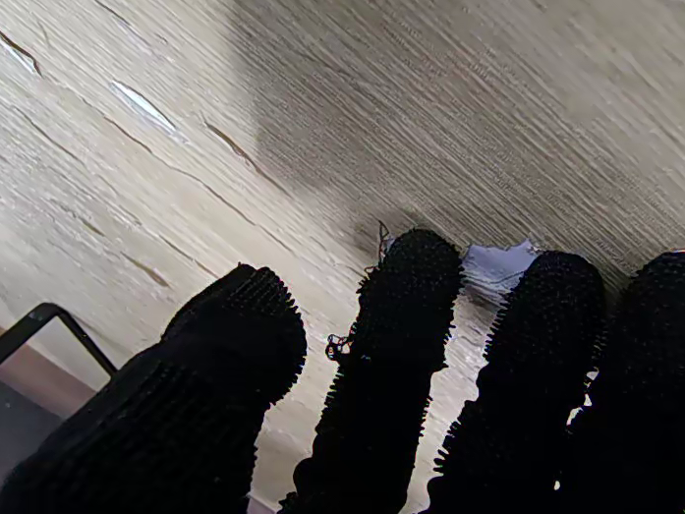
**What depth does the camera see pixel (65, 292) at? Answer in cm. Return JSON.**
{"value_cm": 29.0}

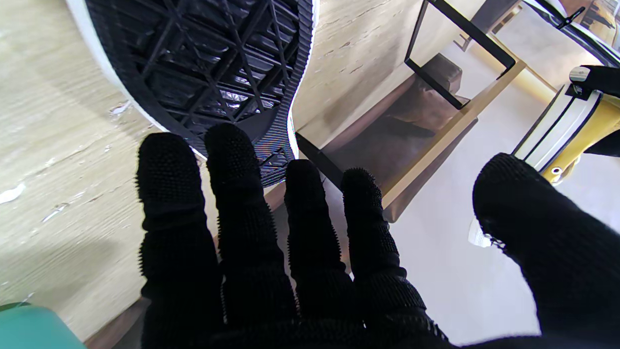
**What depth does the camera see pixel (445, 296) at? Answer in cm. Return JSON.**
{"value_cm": 50.2}

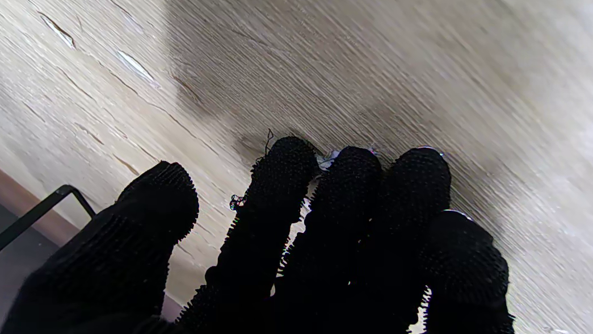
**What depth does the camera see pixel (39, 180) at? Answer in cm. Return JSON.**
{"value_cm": 32.3}

